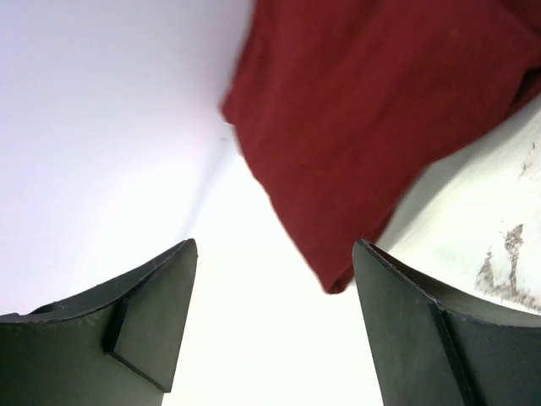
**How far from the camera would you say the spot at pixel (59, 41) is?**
Roughly 0.247 metres from the viewpoint.

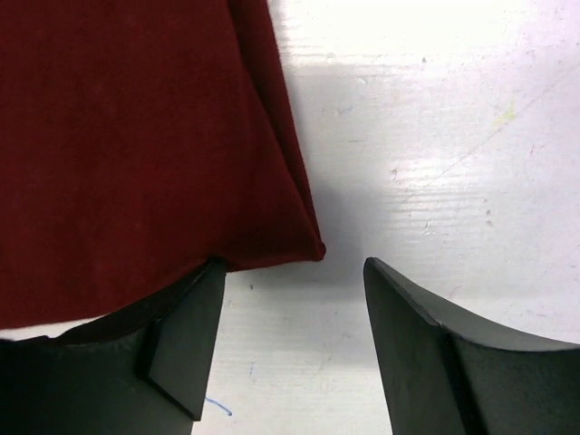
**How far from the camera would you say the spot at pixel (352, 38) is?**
Roughly 0.130 metres from the viewpoint.

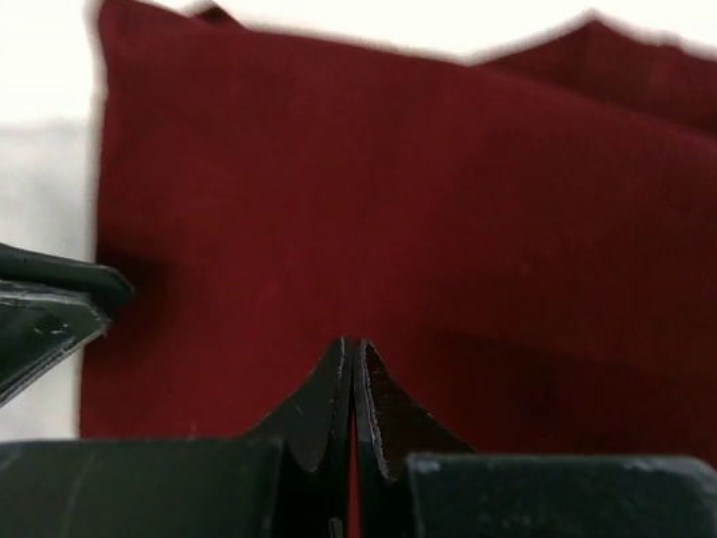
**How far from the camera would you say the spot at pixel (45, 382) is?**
Roughly 0.321 metres from the viewpoint.

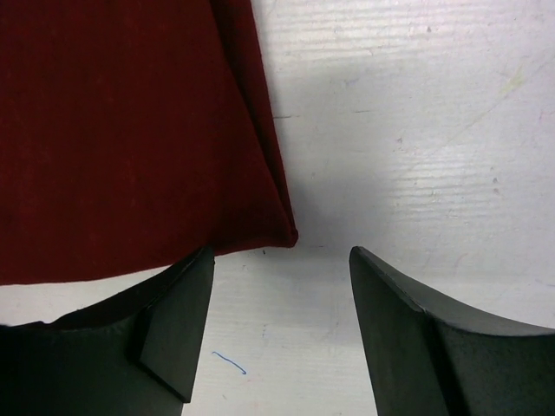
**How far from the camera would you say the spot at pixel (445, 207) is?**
Roughly 0.154 metres from the viewpoint.

